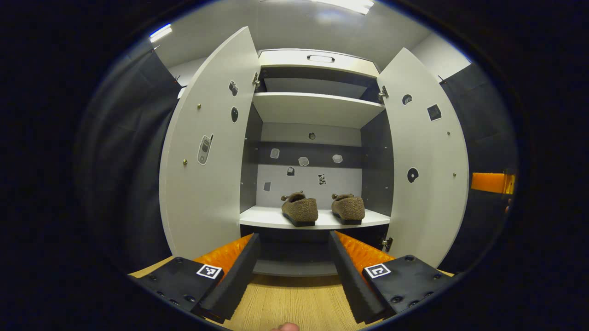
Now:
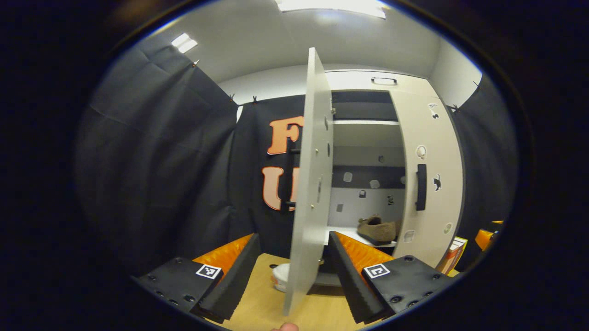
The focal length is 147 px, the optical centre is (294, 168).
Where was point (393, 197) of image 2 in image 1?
[325, 176]
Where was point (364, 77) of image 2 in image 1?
[302, 55]
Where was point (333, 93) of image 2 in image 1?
[264, 67]
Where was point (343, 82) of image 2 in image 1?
[278, 59]
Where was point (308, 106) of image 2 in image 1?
[200, 67]
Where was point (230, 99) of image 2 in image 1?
[174, 80]
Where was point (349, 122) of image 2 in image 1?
[274, 94]
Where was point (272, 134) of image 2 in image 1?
hidden
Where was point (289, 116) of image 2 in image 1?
hidden
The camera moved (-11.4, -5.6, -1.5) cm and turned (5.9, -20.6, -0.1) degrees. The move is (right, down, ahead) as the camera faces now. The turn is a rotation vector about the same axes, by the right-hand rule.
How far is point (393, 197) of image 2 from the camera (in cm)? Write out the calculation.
Match in image 1: (325, 176)
Lens distortion: too large to triangulate
Depth ~ 61.3 cm
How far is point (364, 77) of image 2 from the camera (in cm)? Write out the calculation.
Match in image 1: (302, 55)
Lens distortion: too large to triangulate
Depth ~ 47.6 cm
